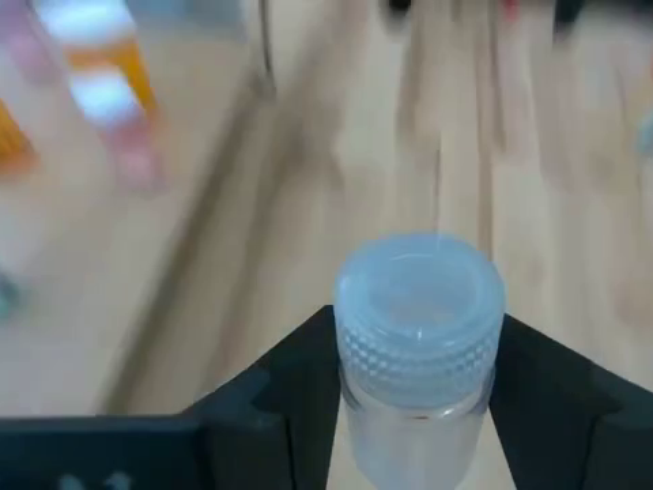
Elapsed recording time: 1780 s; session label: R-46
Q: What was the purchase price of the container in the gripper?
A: It cannot be determined from the photo.
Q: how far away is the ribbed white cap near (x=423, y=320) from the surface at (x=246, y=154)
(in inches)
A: 12.4
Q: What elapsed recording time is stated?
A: The stated elapsed recording time is 1780 s.
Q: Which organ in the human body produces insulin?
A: The pancreas.
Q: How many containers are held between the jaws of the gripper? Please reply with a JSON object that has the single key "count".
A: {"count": 1}
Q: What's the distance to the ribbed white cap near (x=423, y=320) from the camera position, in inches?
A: 2.8
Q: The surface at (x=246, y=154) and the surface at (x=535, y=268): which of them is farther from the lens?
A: surface at (x=246, y=154)
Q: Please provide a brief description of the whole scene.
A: A black gripper holds a small clear container with a pale, translucent textured cap above a light wood-grained surface. The background is blurred, with orange and pink containers with white tops visible at the upper left.
